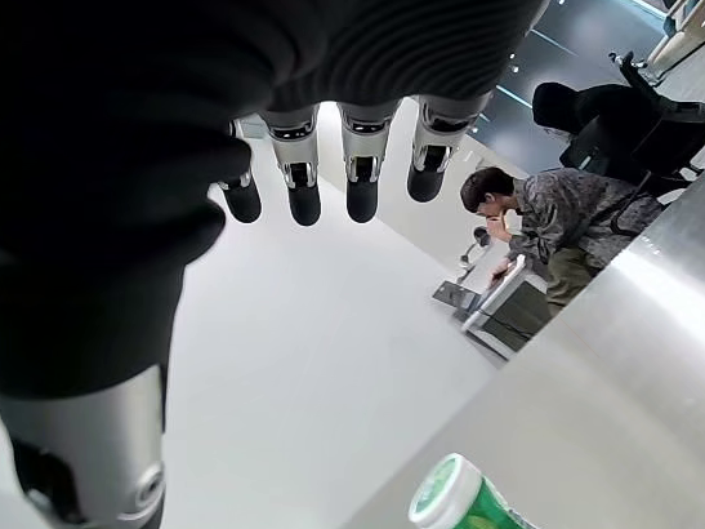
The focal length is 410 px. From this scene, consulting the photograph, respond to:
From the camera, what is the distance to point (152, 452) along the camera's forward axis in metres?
0.065

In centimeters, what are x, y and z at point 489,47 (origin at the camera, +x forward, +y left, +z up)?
(8.3, -2.7, 4.2)

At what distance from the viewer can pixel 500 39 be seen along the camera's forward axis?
8.1cm

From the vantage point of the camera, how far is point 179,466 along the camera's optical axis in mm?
747

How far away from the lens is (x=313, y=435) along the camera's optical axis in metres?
0.936

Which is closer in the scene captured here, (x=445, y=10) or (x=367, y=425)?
(x=445, y=10)

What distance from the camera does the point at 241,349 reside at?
38.84 inches

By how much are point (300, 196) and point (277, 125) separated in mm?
57

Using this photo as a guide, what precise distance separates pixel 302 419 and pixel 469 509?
79.1 cm

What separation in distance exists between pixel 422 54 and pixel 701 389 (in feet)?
0.839

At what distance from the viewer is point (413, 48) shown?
0.263 ft

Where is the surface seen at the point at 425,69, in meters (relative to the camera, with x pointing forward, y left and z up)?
(0.087, -0.015, 0.040)

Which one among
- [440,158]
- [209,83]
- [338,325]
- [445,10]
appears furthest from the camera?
[338,325]

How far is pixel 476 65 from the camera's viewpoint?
0.286ft

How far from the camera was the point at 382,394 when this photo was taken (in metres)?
1.128

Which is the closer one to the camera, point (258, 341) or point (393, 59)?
point (393, 59)

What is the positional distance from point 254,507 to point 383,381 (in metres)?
0.501

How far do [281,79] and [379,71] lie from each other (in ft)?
0.096

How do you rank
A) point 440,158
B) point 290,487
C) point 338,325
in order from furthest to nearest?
point 338,325 → point 290,487 → point 440,158

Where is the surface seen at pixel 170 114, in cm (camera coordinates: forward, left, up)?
(4.8, 2.1, 1.8)

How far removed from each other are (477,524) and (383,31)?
0.232 metres

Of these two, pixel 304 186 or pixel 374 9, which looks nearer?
pixel 374 9

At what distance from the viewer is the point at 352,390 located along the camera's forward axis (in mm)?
1086
